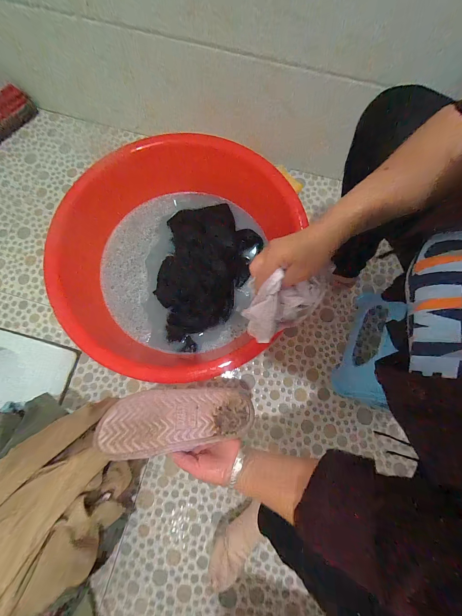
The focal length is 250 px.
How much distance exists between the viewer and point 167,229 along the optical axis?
26.32 inches

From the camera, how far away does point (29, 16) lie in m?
0.583

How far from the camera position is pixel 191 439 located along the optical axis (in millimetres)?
366

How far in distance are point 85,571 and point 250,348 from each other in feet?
1.490

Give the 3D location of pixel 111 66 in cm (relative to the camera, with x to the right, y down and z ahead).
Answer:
(-31.6, -64.0, 65.6)

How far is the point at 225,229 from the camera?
2.249 ft

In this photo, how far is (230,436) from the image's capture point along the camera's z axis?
374mm

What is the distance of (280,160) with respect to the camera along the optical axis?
2.479 ft

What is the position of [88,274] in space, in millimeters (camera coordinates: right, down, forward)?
(-364, -87, 636)

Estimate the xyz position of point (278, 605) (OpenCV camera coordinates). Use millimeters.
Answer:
(101, 629, 524)

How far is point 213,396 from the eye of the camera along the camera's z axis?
16.00 inches

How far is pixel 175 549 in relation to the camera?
0.549m

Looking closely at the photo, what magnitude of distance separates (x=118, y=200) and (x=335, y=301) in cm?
63.2

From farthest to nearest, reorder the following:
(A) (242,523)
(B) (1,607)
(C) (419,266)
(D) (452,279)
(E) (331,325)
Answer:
(E) (331,325) > (A) (242,523) > (B) (1,607) > (C) (419,266) > (D) (452,279)

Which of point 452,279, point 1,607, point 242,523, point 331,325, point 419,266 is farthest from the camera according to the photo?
point 331,325

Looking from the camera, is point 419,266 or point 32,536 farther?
point 32,536

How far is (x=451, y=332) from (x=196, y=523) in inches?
25.38

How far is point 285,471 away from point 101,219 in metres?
0.691

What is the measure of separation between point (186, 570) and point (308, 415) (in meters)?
0.426

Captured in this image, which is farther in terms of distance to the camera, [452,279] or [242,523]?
[242,523]

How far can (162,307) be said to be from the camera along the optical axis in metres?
0.623

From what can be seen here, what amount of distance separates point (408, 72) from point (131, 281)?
773mm
